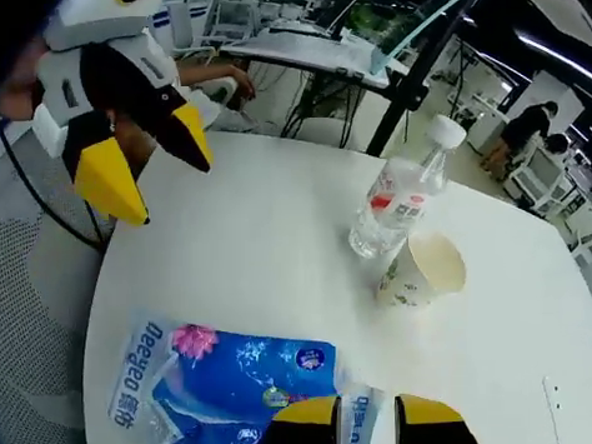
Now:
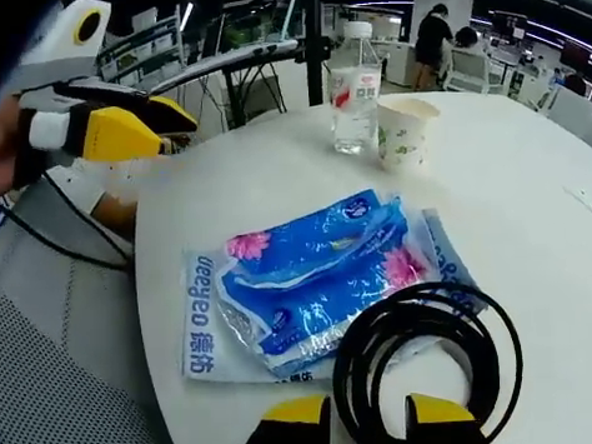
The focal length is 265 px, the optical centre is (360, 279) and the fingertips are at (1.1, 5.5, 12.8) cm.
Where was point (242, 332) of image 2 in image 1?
[159, 433]
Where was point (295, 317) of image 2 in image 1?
[205, 439]
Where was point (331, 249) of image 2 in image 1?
[261, 398]
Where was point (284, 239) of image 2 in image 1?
[229, 353]
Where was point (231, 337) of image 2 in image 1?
[149, 429]
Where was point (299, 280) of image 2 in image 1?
[217, 422]
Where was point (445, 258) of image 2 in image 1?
out of view
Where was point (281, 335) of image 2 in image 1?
[191, 443]
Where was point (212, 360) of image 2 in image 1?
[133, 421]
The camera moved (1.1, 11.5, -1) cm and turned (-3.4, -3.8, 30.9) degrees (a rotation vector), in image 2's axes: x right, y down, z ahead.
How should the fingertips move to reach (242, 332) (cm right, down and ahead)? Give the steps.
Match in image 1: (159, 433)
Lens distortion: too large to triangulate
Estimated depth ≈ 13.8 cm
Right of the camera ≈ -6.7 cm
Down from the camera ≈ 3.0 cm
From the fingertips = (right, down, depth) - fingertips = (-6.7, 3.0, 13.8) - (1.1, 5.5, 12.8) = (-7.8, -2.5, 1.0) cm
Would closing now pinch that exact spot? no
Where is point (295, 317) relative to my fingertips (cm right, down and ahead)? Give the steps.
Match in image 1: (205, 439)
Lens distortion: too large to triangulate
Estimated depth ≈ 15.4 cm
Right of the camera ≈ -3.9 cm
Down from the camera ≈ 2.3 cm
From the fingertips = (right, down, depth) - fingertips = (-3.9, 2.3, 15.4) - (1.1, 5.5, 12.8) = (-5.0, -3.2, 2.6) cm
Would closing now pinch that exact spot? no
